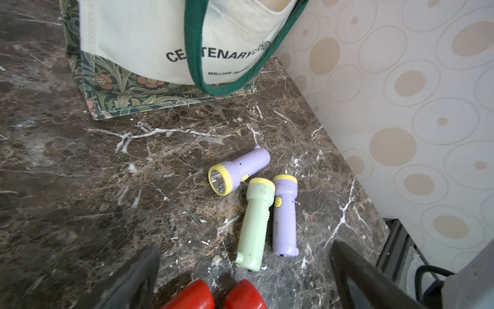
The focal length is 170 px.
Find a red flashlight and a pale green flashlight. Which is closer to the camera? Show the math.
Red flashlight: pixel (244, 297), depth: about 19.4 cm
Pale green flashlight: pixel (249, 249), depth: about 22.8 cm
Comparison: 19.4 < 22.8
Closer: red flashlight
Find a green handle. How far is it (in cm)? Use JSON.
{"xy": [193, 31], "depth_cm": 15.5}
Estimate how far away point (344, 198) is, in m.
0.434
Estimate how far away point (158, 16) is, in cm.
16.2
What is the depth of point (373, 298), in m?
0.067
